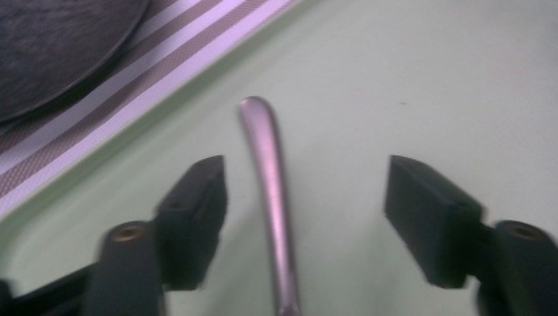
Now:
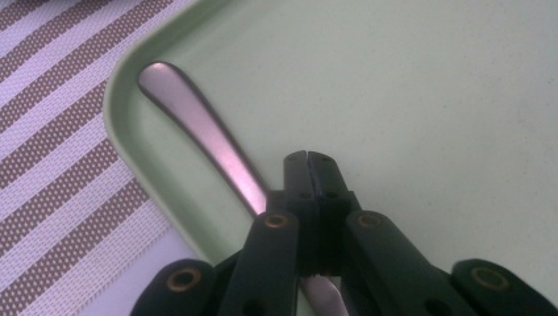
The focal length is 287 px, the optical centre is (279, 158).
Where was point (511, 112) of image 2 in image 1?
[366, 246]
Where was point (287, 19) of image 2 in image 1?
[169, 168]
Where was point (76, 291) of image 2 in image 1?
out of view
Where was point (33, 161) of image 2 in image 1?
out of view
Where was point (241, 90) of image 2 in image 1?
hidden
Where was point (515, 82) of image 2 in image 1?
[368, 216]
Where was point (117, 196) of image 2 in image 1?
out of view
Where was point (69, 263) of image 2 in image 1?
out of view
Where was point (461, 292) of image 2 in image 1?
on the gripper
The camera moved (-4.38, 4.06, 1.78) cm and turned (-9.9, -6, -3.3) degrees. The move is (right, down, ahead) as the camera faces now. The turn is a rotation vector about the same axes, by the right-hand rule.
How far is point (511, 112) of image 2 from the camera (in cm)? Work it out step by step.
Same point in image 1: (366, 246)
Lens distortion: small
Without the rotation = (366, 246) rotated by (9.9, 6, 3.3) degrees = (392, 202)
Shift in x = 392 - 511 = -119 px
Pixels from centre = 392 - 279 = 113 px
Depth = (focal length × move right - pixels from centre × move ahead) / shift = (287 × (-4.38) - 113 × 1.78) / (-119) = (-1257.06 - 201.14) / (-119) = -1458.2 / (-119) = 12.3 cm
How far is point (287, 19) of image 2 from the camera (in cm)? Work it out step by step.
Same point in image 1: (169, 168)
Lens distortion: small
Without the rotation = (169, 168) rotated by (9.9, 6, 3.3) degrees = (202, 113)
Shift in y = 113 - 19 = 94 px
Pixels from centre = 113 - 158 = -45 px
Depth = (focal length × move down - pixels from centre × move ahead) / shift = (287 × 4.06 - (-45) × 1.78) / 94 = (1165.22 - (-80.1)) / 94 = 1245.32 / 94 = 13.2 cm
